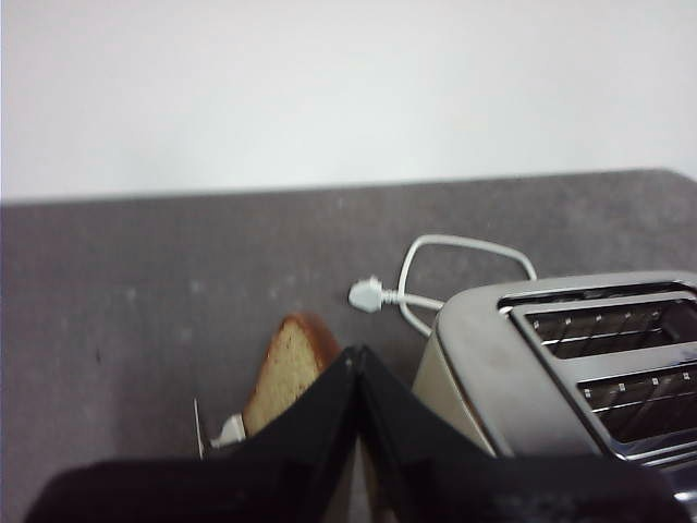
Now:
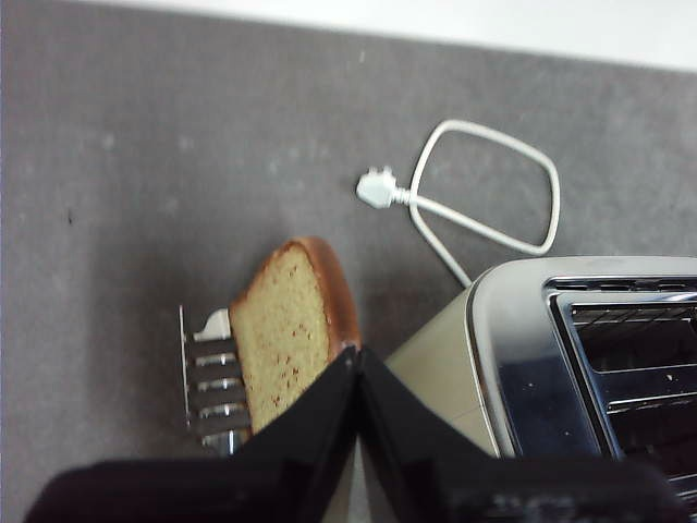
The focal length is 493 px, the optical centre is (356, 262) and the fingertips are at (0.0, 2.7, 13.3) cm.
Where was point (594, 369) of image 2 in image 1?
[559, 359]
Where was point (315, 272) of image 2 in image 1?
[305, 332]
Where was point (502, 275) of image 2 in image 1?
[461, 300]
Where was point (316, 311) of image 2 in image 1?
[310, 365]
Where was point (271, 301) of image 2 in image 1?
[275, 381]
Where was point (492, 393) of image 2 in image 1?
[476, 401]
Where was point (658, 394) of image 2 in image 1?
[626, 374]
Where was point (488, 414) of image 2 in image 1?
[477, 422]
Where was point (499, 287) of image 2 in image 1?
[460, 308]
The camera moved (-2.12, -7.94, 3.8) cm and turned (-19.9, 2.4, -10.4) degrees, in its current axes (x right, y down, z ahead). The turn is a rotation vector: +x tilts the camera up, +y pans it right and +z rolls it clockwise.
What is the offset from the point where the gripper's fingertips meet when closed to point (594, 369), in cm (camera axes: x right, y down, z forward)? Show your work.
In image 1: (559, 359)
Lens distortion: small
With the camera's turn undone = (559, 359) rotated by (19.9, -2.4, 10.4) degrees = (527, 219)
Disparity in y = 219 - 369 = -150 px
Pixels from centre = 219 - 262 = -43 px
Depth = (focal length * move down - pixels from centre * move ahead) / disparity = (493 * (-7.94) - (-43) * 3.8) / (-150) = (-3914.42 - (-163.4)) / (-150) = -3751.02 / (-150) = 25.0 cm
Right of the camera: about 11.9 cm
Down from the camera: about 5.4 cm
Offset = (right, down, depth) - fingertips = (11.9, 5.4, 25.0) - (0.0, 2.7, 13.3) = (11.9, 2.7, 11.7) cm
Between the fingers? no
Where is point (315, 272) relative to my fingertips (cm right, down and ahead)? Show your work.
In image 1: (305, 332)
Lens distortion: small
With the camera's turn undone = (305, 332) rotated by (19.9, -2.4, 10.4) degrees = (287, 147)
Disparity in y = 147 - 272 = -125 px
Pixels from centre = 147 - 262 = -115 px
Depth = (focal length * move down - pixels from centre * move ahead) / disparity = (493 * (-7.94) - (-115) * 3.8) / (-125) = (-3914.42 - (-437)) / (-125) = -3477.42 / (-125) = 27.8 cm
Right of the camera = (x - centre x) * depth / focal length = (315 - 356) * 27.8 / 493 = -2.3 cm
Down from the camera = (y - centre y) * depth / focal length = (272 - 262) * 27.8 / 493 = 0.6 cm
Offset = (right, down, depth) - fingertips = (-2.3, 0.6, 27.8) - (0.0, 2.7, 13.3) = (-2.3, -2.1, 14.5) cm
Between the fingers? no
